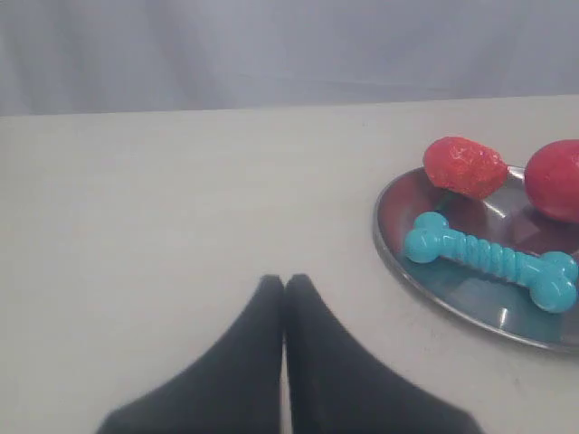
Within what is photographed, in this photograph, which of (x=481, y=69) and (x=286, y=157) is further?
(x=481, y=69)

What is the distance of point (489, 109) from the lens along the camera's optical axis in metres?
0.672

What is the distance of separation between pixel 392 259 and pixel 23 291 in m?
0.293

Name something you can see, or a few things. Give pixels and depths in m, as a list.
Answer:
- bone (492,261): 0.354 m
- plate (403,263): 0.366 m

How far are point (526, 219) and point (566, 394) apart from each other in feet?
0.617

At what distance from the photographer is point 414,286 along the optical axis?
340 millimetres

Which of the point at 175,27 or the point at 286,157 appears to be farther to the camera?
the point at 175,27

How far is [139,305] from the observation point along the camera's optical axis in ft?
1.117

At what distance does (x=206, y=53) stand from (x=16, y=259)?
0.604 m

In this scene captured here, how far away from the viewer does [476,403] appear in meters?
0.273

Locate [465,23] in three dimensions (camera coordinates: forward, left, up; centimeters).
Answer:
(91.3, -36.0, 35.3)

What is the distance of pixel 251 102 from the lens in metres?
0.946

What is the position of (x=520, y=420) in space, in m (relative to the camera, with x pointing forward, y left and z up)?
(0.265, -0.137, -0.132)

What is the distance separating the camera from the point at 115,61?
87.0cm

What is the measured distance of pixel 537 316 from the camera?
32.7 centimetres

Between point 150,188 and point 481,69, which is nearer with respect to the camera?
point 150,188

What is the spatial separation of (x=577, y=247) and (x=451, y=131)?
0.253 m

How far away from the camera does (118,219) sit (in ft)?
1.414
